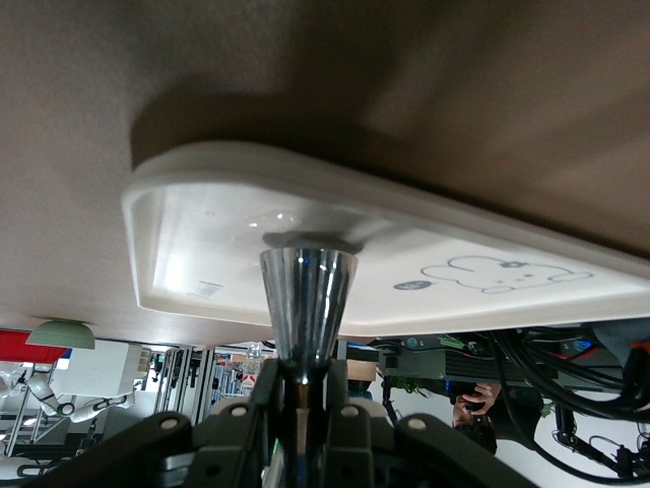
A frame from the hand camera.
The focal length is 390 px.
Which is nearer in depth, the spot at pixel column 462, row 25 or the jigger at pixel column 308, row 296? I'd say the spot at pixel column 462, row 25.
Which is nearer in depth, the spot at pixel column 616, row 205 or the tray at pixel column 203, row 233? I'd say the spot at pixel column 616, row 205.
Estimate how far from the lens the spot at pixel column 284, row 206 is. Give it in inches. About 4.5 in.
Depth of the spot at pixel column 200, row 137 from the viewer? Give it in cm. That's 9.6 cm.
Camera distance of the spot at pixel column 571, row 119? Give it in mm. The spot at pixel column 571, row 119 sits about 77 mm away.
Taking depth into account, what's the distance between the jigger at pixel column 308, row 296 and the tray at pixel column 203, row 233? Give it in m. Best guess: 0.046 m.
